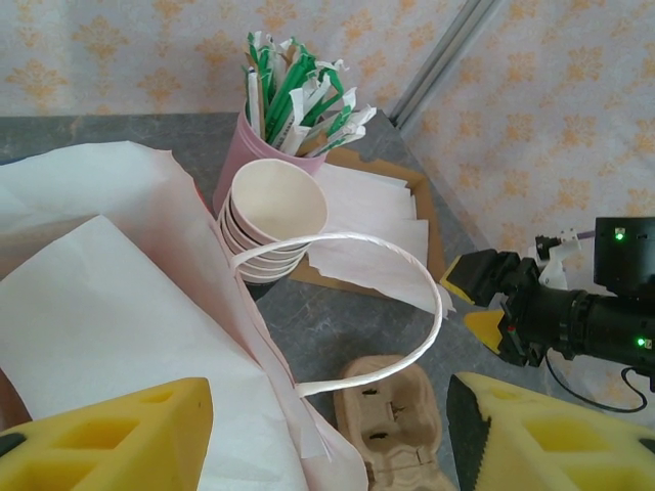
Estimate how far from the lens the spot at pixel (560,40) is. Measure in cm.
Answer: 59.3
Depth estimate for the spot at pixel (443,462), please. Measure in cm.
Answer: 46.8
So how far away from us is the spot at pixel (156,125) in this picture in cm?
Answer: 56.5
